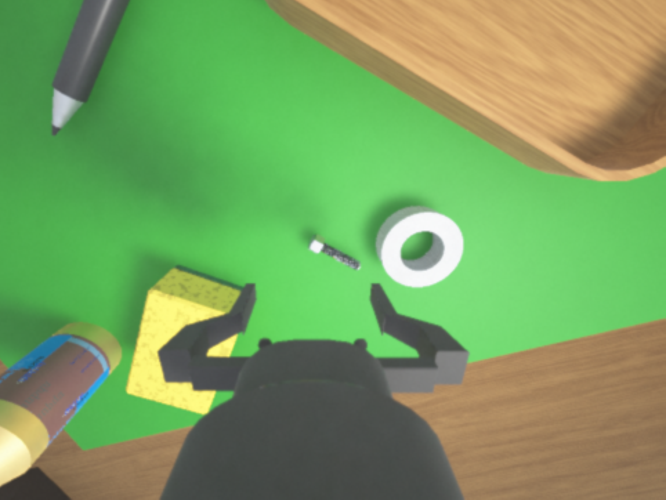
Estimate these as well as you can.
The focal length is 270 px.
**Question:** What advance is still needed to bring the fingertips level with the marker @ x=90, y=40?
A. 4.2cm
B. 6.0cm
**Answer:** A. 4.2cm

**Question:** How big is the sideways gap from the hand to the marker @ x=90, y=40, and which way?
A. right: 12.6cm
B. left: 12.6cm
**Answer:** B. left: 12.6cm

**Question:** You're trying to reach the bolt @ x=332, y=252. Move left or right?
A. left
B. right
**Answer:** B. right

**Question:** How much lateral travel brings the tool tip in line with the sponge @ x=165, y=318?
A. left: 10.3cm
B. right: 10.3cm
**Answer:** A. left: 10.3cm

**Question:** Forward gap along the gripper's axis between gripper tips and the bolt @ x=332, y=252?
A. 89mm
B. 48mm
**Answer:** B. 48mm

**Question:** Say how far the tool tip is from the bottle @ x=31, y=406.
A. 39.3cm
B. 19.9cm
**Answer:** B. 19.9cm

